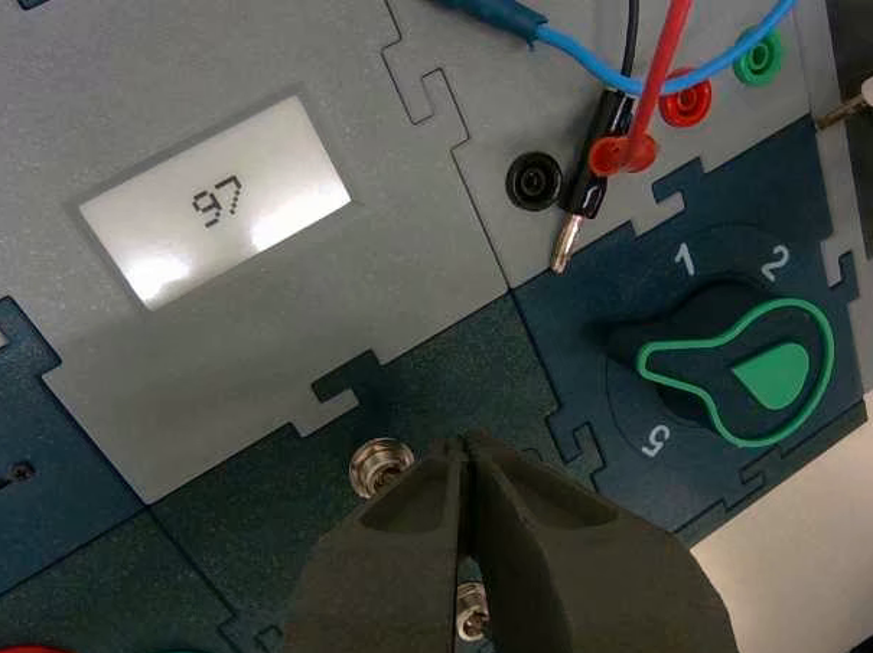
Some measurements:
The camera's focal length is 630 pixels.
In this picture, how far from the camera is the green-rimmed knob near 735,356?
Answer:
Approx. 16.1 cm
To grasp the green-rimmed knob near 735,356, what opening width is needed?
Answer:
Approx. 5.2 cm
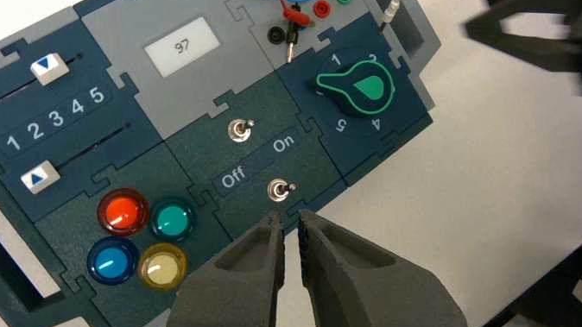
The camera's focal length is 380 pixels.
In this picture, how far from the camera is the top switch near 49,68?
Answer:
Approx. 23.6 cm
